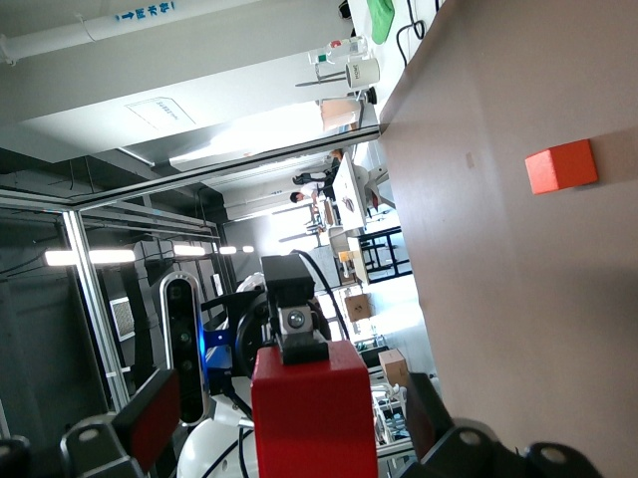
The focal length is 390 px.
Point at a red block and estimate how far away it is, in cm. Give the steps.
Position in the image: (311, 407)
Endpoints: (254, 418), (370, 408)
Apparent size = √((370 - 254)² + (418 - 408)²) = 116 px
Physical size ≈ 4.4 cm
Distance = focal length · physical size / apparent size = 390 · 4.4 / 116 = 14.8 cm
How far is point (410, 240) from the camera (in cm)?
138.3
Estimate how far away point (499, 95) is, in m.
0.594
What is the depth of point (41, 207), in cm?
133.0
